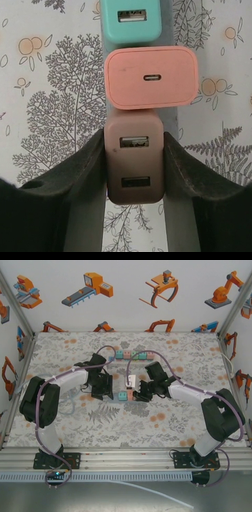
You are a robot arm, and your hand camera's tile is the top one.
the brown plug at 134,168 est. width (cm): 2.5
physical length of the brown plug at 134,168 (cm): 4.3
